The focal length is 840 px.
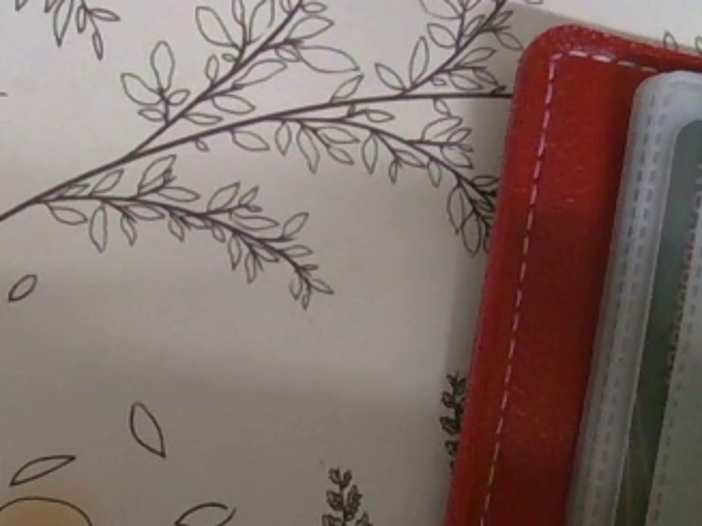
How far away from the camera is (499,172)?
0.107 m

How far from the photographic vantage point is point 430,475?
102mm

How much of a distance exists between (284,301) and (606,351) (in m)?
0.037

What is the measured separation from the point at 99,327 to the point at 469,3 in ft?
0.198

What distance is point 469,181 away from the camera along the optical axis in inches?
4.17

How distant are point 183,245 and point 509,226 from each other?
38 mm

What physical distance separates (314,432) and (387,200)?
0.029 metres

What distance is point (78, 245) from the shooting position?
0.096 metres

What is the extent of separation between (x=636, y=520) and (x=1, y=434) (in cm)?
7.3

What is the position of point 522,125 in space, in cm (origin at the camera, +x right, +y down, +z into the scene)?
(2.0, -1.6, 10.1)

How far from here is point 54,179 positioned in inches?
3.79

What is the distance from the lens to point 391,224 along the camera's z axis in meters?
0.104

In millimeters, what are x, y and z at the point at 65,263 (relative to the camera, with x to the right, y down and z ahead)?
(-34, 0, 96)

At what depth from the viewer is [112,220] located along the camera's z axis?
0.097m

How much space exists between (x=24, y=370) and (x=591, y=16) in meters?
0.082

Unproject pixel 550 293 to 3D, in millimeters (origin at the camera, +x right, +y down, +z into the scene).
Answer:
(23, 4, 99)

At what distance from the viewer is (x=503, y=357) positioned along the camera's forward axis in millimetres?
99

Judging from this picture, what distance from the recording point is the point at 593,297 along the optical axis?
9.9 centimetres
